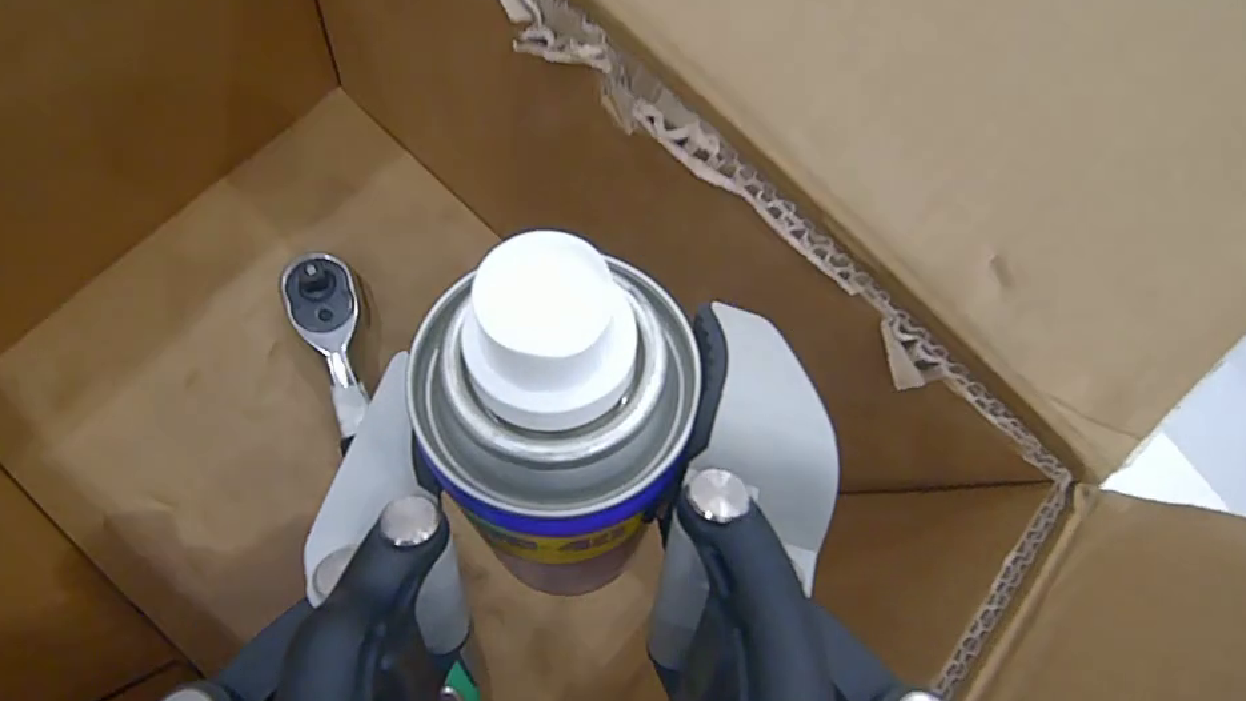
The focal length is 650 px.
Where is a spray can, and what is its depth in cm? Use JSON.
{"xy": [552, 375], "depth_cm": 7.9}
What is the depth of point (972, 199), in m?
0.15
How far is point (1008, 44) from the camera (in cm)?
15.0
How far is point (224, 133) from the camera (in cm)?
26.7
